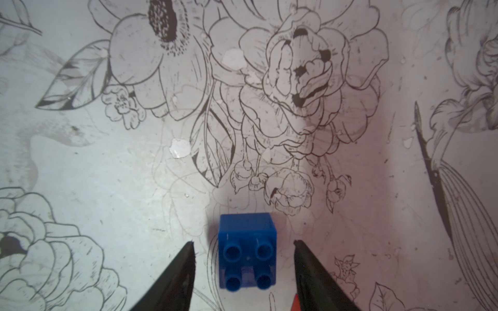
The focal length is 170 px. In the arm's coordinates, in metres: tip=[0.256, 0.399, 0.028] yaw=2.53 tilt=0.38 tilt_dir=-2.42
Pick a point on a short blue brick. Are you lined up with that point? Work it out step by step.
Short blue brick: pixel (246, 231)
Going straight down, the gripper lands at: (246, 251)
Offset right in the image ≈ 0.000 m
Offset up in the image ≈ 0.012 m
Image right, in the arm's axes = (cos(yaw), sin(yaw)) = (cos(2.53), sin(2.53)) = (-0.819, 0.574)
Image up, in the arm's axes = (-sin(yaw), cos(yaw)) = (-0.574, -0.819)
Move = offset right × image right + offset up × image up = 0.000 × (-0.819, 0.574) + 0.012 × (-0.574, -0.819) = (-0.007, -0.010) m
Target = tip + move = (0.256, 0.399) + (-0.007, -0.010) = (0.249, 0.389) m
Length of the move = √((-0.007)² + (-0.010)²) = 0.012 m
Lined up (within 0.02 m)? 0.012 < 0.02, so yes
